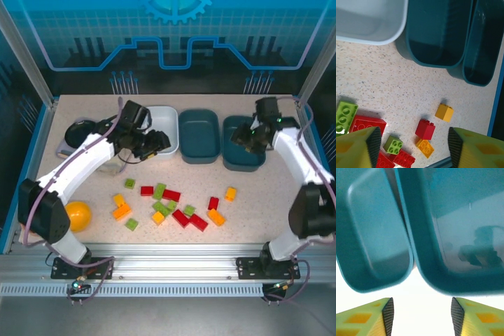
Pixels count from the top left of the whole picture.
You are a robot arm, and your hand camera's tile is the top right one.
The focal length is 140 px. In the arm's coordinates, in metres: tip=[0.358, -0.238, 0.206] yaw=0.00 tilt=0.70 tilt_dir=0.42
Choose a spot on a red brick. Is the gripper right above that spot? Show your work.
Red brick: pixel (425, 129)
Spot straight below the gripper: (349, 85)
Error right in the image ~ 0.157 m
Error up in the image ~ -0.129 m
Image right, in the arm's axes = (cos(yaw), sin(yaw)) = (cos(0.00), sin(0.00)) = (1.000, 0.000)
Image up, in the arm's axes = (-sin(yaw), cos(yaw)) = (0.000, 1.000)
Move = error right * image right + error up * image up = 0.157 * (1.000, 0.000) + (-0.129) * (0.000, 1.000) = (0.157, -0.129) m
Goal = tip + move = (0.358, -0.238) + (0.157, -0.129) = (0.515, -0.367) m
Distance to move = sqrt(0.157**2 + (-0.129)**2) = 0.203 m
Lined up (within 0.02 m)? 0.203 >= 0.02, so no
